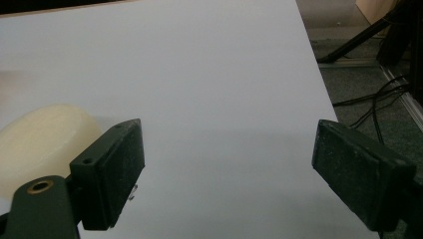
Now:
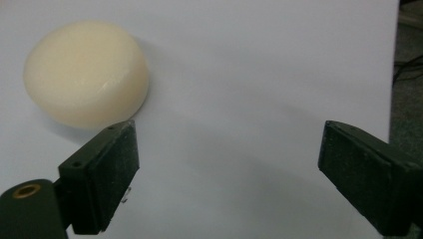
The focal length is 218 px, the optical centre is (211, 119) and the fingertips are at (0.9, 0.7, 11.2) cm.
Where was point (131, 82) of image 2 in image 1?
[79, 141]
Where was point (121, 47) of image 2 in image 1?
[70, 116]
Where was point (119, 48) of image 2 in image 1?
[68, 117]
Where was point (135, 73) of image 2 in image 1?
[83, 132]
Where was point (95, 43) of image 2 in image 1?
[47, 119]
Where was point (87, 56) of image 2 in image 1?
[38, 131]
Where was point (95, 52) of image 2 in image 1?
[46, 126]
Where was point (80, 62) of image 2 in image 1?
[31, 137]
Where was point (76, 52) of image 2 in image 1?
[29, 130]
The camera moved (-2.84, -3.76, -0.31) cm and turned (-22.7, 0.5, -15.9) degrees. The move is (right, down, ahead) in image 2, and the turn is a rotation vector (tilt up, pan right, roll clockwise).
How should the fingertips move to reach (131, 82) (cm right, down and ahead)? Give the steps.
Same point in image 1: (79, 141)
Lens distortion: small
Corrected for the turn = (79, 141) rotated by (22.7, -0.5, 15.9) degrees = (78, 12)
Shift in y = 12 - 82 = -70 px
Pixels from centre = 12 - 119 = -107 px
Depth = (focal length × move down - pixels from centre × move ahead) / shift = (218 × (-3.76) - (-107) × (-0.31)) / (-70) = (-819.68 - 33.17) / (-70) = -852.85 / (-70) = 12.2 cm
Right of the camera = (x - centre x) × depth / focal length = (131 - 211) × 12.2 / 218 = -4.5 cm
Down from the camera = (y - centre y) × depth / focal length = (82 - 119) × 12.2 / 218 = -2.1 cm
From the fingertips = (right, down, depth) - fingertips = (-4.5, -2.1, 12.2) - (0.9, 0.7, 11.2) = (-5.4, -2.8, 1.0) cm
Is that point where the fingertips would close? no
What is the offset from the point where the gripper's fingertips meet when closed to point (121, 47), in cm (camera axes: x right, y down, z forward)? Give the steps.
Same point in image 1: (70, 116)
Lens distortion: small
Corrected for the turn = (70, 116) rotated by (22.7, -0.5, 15.9) degrees = (69, -22)
Shift in y = -22 - 47 = -69 px
Pixels from centre = -22 - 119 = -141 px
Depth = (focal length × move down - pixels from centre × move ahead) / shift = (218 × (-3.76) - (-141) × (-0.31)) / (-69) = (-819.68 - 43.71) / (-69) = -863.39 / (-69) = 12.5 cm
Right of the camera = (x - centre x) × depth / focal length = (121 - 211) × 12.5 / 218 = -5.2 cm
Down from the camera = (y - centre y) × depth / focal length = (47 - 119) × 12.5 / 218 = -4.1 cm
From the fingertips = (right, down, depth) - fingertips = (-5.2, -4.1, 12.5) - (0.9, 0.7, 11.2) = (-6.1, -4.8, 1.3) cm
Is that point where the fingertips would close? no
